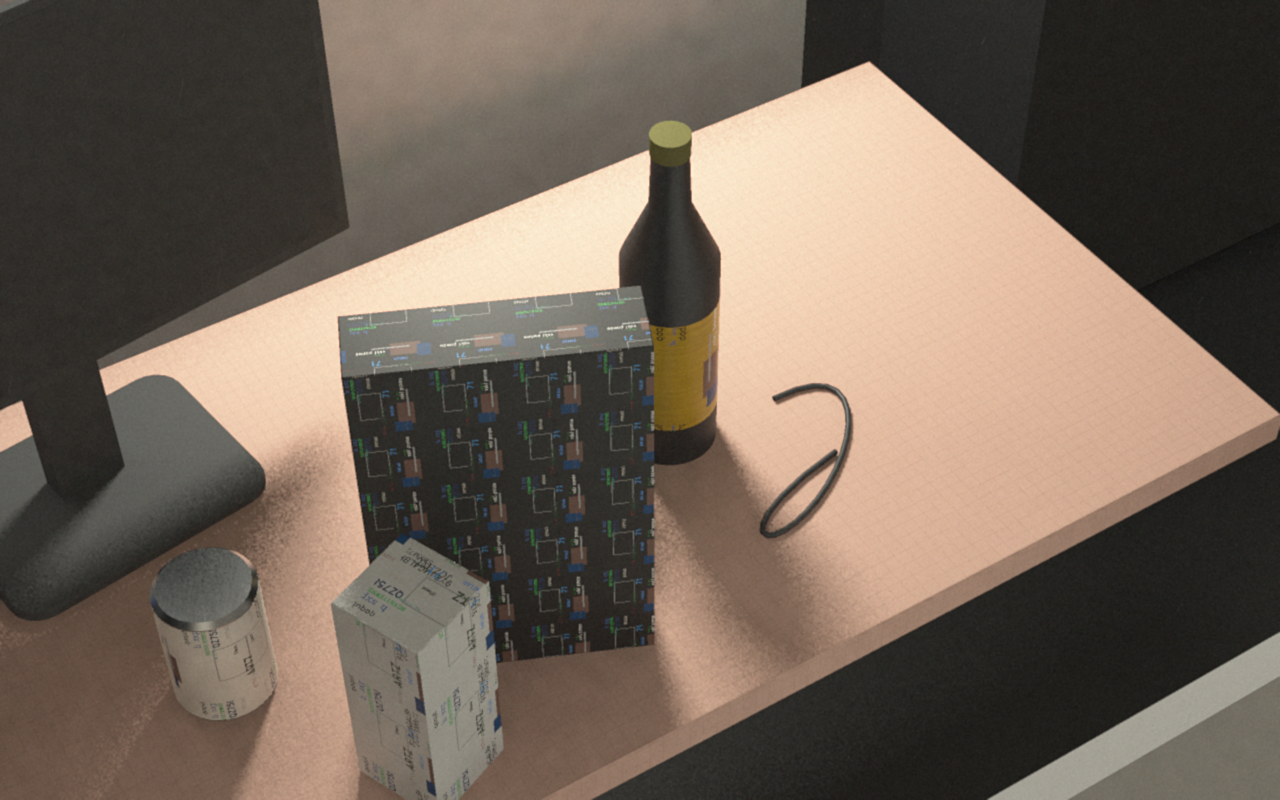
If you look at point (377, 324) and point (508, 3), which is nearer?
point (377, 324)

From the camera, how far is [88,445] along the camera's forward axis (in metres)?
1.623

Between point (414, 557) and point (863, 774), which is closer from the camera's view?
point (414, 557)

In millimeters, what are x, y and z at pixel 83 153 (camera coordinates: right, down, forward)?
(-380, -168, 1449)

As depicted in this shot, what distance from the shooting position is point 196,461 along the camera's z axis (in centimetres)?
166.5

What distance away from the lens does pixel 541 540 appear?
1.448 meters

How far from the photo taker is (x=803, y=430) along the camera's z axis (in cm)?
169.9

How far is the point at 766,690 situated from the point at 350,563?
33.0cm

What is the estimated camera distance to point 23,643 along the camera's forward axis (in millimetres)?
1553

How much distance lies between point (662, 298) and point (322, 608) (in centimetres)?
34.1

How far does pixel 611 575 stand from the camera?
1485 mm

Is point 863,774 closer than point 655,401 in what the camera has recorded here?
No

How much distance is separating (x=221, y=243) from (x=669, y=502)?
39.3 cm

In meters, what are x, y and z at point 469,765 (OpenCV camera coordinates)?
(-0.116, 0.249, 1.448)

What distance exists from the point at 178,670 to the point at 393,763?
0.549 ft

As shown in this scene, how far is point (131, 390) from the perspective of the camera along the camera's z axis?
5.645ft

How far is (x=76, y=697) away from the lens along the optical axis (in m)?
1.519

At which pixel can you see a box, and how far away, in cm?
[420, 672], 132.6 cm
